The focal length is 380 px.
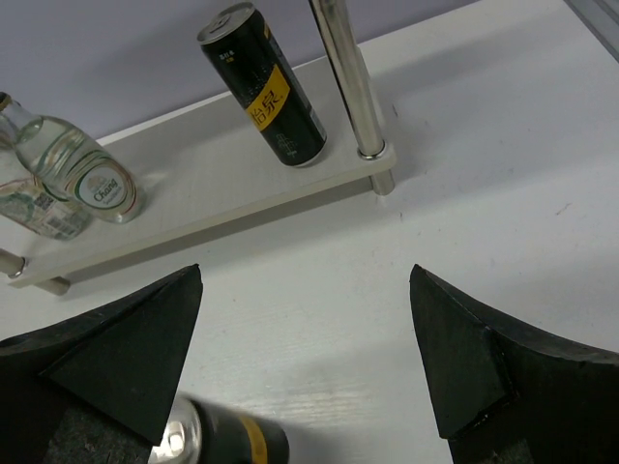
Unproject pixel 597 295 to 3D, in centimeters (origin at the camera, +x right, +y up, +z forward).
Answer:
(23.0, -5.4, 30.9)

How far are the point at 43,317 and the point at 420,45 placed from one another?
2.099 feet

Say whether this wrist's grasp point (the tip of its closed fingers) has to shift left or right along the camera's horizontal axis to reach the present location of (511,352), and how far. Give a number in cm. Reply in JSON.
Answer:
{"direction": "right", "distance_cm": 4.1}

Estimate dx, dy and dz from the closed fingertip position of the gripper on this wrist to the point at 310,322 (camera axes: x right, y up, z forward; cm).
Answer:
(-0.1, -7.3, 23.0)

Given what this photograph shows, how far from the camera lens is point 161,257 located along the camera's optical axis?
492 mm

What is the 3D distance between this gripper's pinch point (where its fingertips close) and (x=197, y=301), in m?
0.042

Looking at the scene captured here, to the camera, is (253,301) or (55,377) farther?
(253,301)

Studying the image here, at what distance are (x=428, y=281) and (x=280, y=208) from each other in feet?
1.168

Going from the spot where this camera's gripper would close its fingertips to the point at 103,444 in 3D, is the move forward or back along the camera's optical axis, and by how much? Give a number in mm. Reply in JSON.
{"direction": "back", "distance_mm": 64}

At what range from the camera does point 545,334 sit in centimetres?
8.1

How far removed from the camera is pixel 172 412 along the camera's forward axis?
0.712ft

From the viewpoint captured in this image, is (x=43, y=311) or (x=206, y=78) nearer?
(x=43, y=311)

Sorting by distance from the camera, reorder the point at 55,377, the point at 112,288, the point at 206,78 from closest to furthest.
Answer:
the point at 55,377 < the point at 112,288 < the point at 206,78

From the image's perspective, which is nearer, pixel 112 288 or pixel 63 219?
pixel 63 219

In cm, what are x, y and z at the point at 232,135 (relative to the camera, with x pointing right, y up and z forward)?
(-10.3, 11.5, 46.3)

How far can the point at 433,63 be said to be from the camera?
505 mm

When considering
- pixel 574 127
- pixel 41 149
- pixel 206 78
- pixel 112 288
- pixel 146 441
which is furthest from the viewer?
pixel 206 78

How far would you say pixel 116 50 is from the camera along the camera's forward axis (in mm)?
565

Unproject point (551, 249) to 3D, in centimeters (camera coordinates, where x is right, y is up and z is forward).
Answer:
(21.0, -1.8, 33.9)

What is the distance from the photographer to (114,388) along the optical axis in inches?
3.48

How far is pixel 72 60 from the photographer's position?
57.2 cm

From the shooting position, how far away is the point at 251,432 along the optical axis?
0.262m

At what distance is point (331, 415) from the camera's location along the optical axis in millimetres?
330

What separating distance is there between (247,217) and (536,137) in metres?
0.340

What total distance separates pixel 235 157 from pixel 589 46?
43.1cm

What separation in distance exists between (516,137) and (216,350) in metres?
0.394

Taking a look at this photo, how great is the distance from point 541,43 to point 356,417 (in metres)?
0.480
